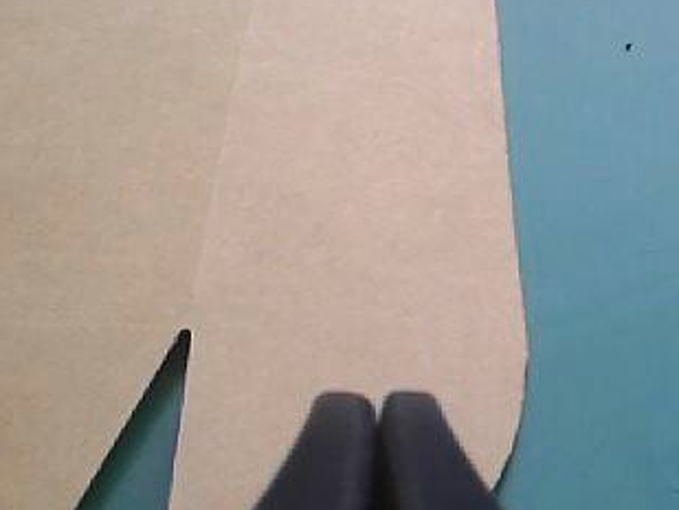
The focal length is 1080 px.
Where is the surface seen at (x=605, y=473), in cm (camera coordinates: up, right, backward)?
(-6.0, 7.3, -30.1)

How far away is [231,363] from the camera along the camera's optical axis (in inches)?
12.32

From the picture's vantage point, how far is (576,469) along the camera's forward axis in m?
0.302

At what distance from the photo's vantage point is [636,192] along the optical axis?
0.376 m

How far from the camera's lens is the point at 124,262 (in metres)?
0.340

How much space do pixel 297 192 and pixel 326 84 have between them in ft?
0.198

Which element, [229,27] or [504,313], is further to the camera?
[229,27]

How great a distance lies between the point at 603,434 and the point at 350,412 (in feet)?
0.696

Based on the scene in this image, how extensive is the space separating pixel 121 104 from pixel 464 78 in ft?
0.422

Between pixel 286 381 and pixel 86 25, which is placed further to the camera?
pixel 86 25

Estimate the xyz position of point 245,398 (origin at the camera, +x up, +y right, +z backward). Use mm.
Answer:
(-40, -26, -306)

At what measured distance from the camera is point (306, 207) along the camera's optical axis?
356 mm

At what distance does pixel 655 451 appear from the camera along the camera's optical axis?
306 millimetres

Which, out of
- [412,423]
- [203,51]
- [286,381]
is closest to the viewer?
[412,423]

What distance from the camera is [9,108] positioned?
39.0 centimetres

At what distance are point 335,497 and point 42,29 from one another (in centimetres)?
36.4

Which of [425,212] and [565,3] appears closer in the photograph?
[425,212]

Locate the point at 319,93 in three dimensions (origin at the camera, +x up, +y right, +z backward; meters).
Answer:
(0.060, -0.007, -0.398)

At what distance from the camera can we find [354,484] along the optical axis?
0.320 feet

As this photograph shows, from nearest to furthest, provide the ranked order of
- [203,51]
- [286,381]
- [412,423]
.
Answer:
1. [412,423]
2. [286,381]
3. [203,51]

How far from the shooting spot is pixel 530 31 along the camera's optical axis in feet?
1.442

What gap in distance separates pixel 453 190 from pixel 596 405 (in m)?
0.090
